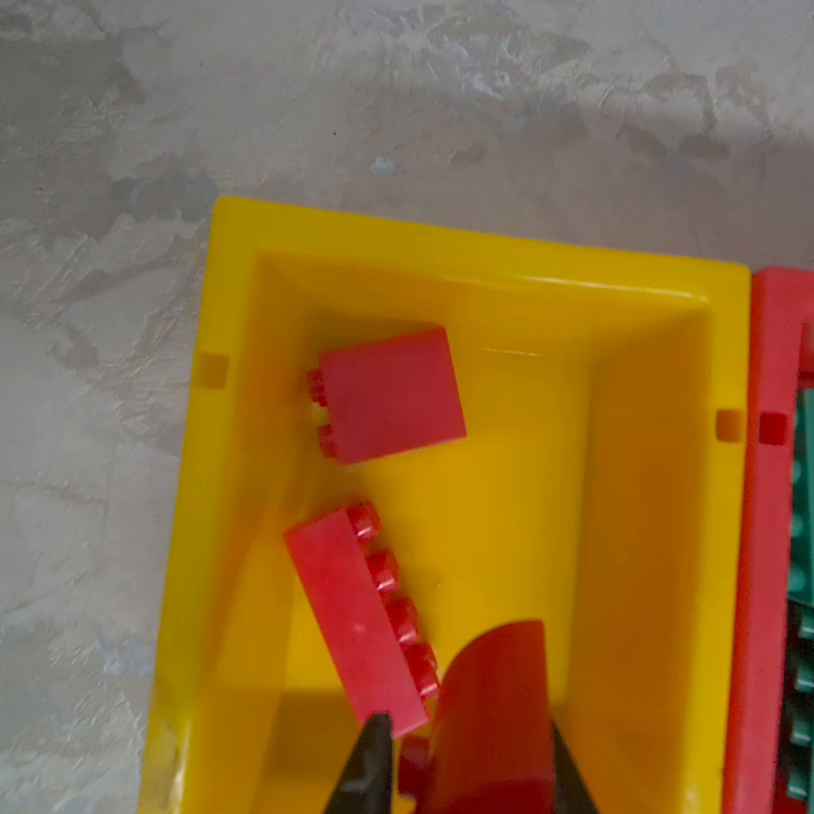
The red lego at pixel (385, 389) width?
About 3.7 centimetres.

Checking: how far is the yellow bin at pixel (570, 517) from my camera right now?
About 19.4 centimetres.

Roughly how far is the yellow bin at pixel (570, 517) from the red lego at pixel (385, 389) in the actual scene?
About 8.1 centimetres.

